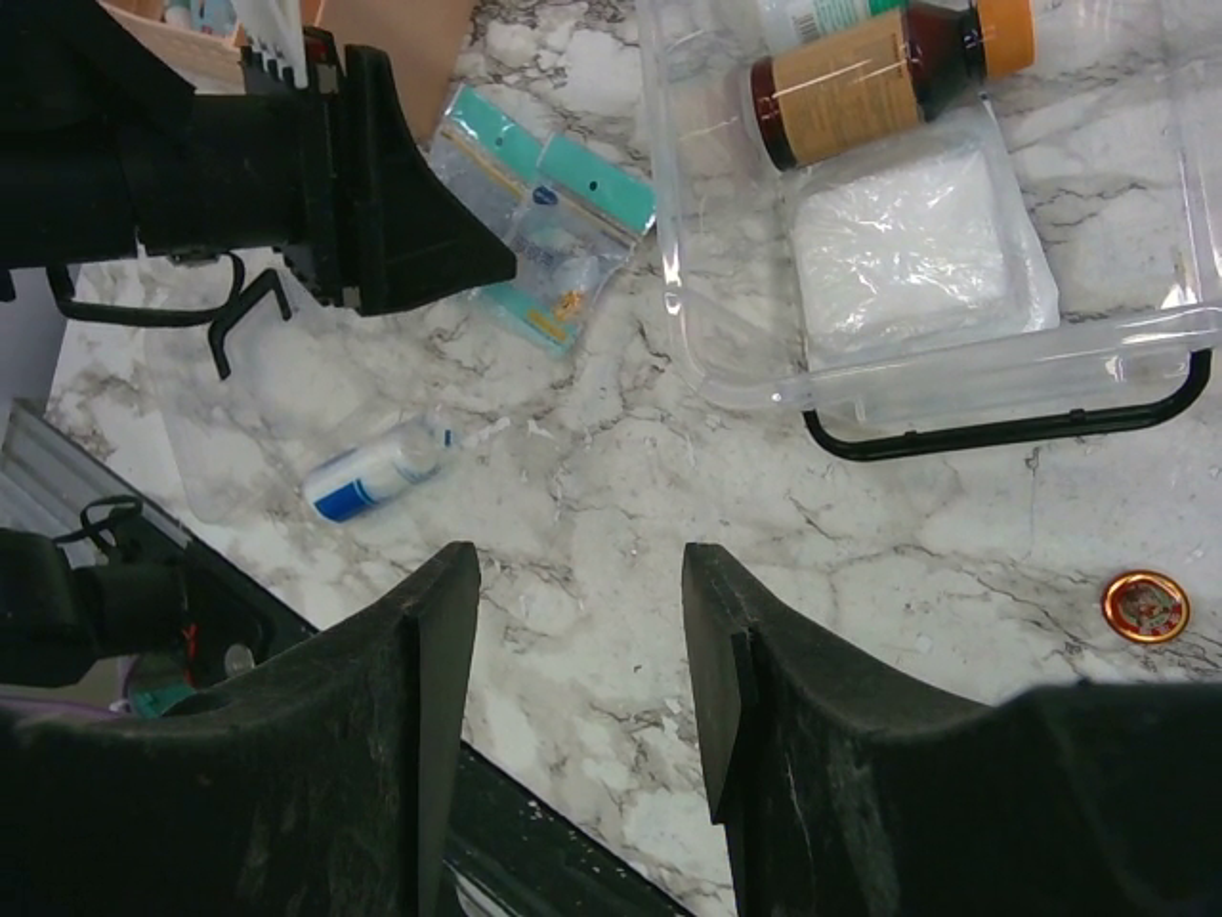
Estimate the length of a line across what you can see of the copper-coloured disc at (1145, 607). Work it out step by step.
Actual size ≈ 2.6 cm
Endpoints: (1145, 570), (1145, 644)
Size in the image = 644 - 570 = 74 px
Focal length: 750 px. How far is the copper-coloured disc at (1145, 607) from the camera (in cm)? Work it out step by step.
Depth = focal length × actual size / size in the image = 750 × 2.6 / 74 = 26.4 cm
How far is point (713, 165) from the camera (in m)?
0.352
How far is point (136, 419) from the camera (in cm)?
57.5
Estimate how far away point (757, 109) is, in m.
0.296
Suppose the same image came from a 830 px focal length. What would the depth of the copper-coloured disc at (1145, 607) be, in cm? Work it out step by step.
Depth = focal length × actual size / size in the image = 830 × 2.6 / 74 = 29.2 cm
